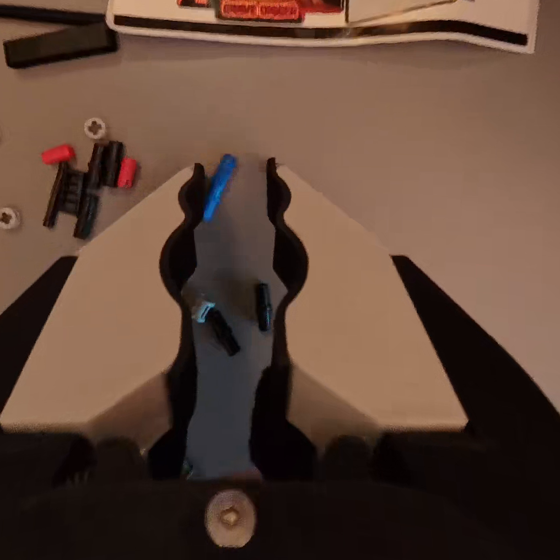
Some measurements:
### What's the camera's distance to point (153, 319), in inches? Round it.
3 inches

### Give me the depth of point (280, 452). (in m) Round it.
0.17 meters

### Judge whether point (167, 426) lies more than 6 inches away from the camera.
no

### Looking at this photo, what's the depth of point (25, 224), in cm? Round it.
15 centimeters

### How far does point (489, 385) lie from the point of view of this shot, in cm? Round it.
8 centimeters

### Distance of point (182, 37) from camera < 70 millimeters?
no

